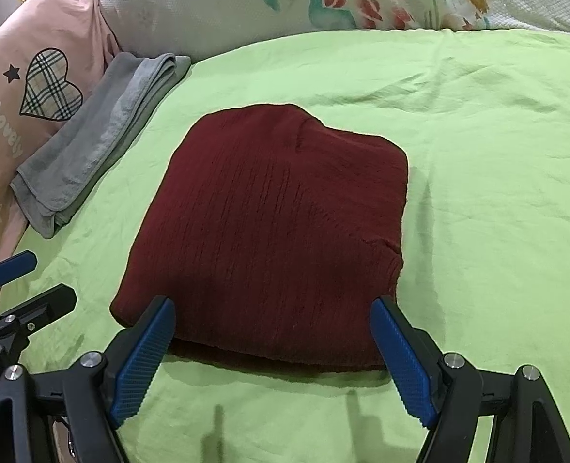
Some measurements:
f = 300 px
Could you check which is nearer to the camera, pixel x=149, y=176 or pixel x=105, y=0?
Pixel x=149, y=176.
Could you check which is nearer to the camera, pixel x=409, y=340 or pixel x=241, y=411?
Pixel x=409, y=340.
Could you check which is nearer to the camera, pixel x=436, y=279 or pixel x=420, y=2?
Pixel x=436, y=279.
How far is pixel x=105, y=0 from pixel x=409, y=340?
They're about 920mm apart.
